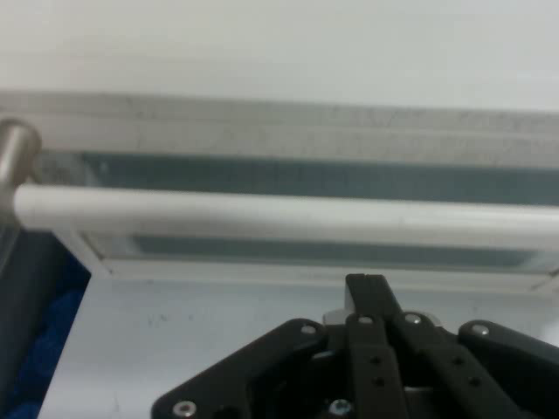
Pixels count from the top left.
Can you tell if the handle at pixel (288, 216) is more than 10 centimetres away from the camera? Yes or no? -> Yes.
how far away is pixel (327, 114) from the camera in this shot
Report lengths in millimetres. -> 261 millimetres.
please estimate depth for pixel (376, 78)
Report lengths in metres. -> 0.262 metres.
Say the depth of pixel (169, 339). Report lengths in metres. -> 0.508 metres.
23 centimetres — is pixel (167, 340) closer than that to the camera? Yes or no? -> No.
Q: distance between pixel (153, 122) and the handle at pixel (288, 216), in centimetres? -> 8.6 centimetres.
